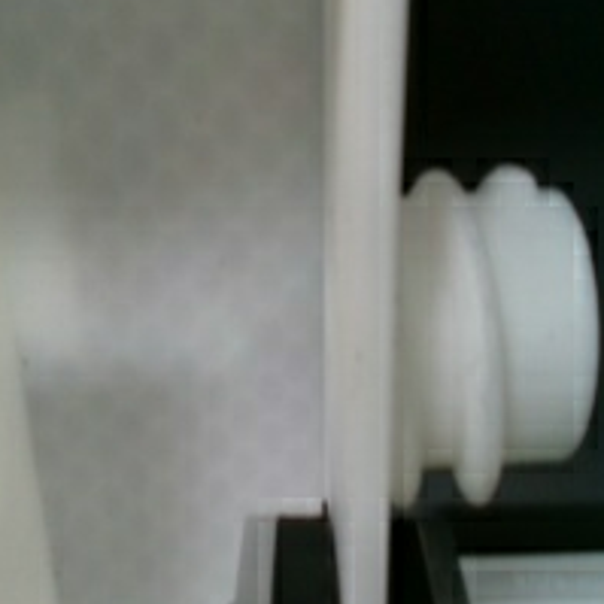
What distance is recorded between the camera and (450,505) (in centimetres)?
10.6

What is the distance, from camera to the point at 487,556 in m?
0.11

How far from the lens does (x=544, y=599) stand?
4.06 inches

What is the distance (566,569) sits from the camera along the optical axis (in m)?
0.11

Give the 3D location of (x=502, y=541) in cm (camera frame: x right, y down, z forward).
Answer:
(4.6, 3.1, 10.9)

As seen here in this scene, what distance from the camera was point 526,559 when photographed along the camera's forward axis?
0.11m

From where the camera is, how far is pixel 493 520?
0.11 m

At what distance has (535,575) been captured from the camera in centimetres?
10.7

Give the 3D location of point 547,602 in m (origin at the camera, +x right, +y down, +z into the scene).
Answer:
(0.053, 0.036, 0.103)

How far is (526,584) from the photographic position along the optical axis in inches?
4.14

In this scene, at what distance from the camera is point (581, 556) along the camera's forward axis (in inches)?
4.32
